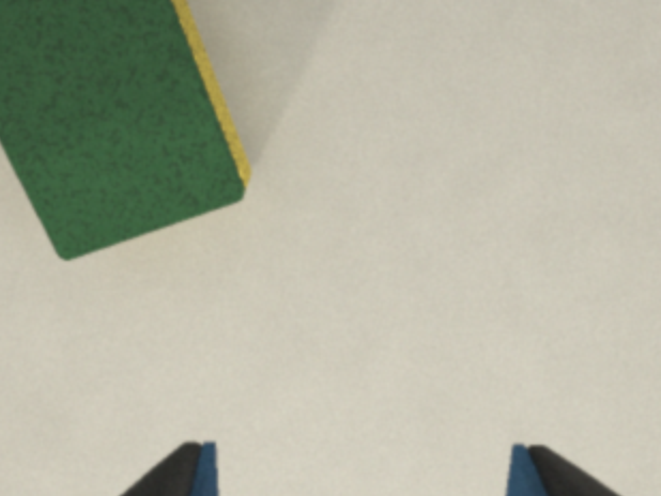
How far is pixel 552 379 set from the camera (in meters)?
0.30

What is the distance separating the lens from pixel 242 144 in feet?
0.90

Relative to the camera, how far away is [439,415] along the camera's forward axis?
30.8 cm

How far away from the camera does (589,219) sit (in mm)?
284

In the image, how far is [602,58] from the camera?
0.879 feet

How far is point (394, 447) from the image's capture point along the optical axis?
312 millimetres

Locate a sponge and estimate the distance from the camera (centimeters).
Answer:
(82,54), 23.4 centimeters

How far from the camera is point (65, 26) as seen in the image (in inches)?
9.12
